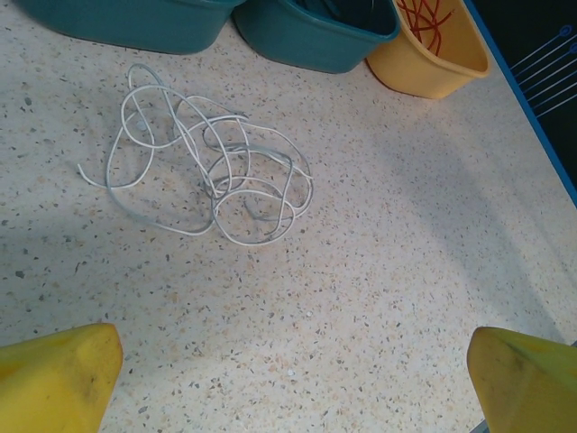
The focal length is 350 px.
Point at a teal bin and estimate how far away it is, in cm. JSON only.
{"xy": [293, 35], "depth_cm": 29.3}
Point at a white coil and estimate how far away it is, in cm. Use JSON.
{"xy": [221, 187], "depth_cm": 25.3}
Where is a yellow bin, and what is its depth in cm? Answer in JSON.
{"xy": [407, 68], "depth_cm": 37.7}
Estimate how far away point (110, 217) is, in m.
0.21
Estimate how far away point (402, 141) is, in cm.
38.8
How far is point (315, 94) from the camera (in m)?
0.34
